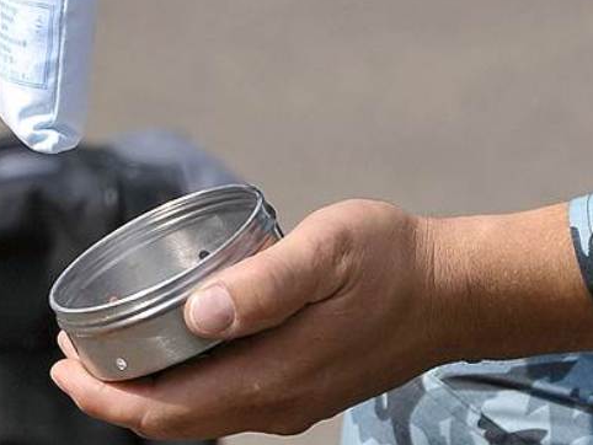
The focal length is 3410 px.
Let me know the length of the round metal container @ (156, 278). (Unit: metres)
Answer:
0.098 metres.
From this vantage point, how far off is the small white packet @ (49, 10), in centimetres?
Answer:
138.9 centimetres.
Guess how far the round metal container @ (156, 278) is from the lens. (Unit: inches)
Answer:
55.4 inches.
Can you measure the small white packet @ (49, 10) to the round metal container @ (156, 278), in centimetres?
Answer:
11.9 centimetres.
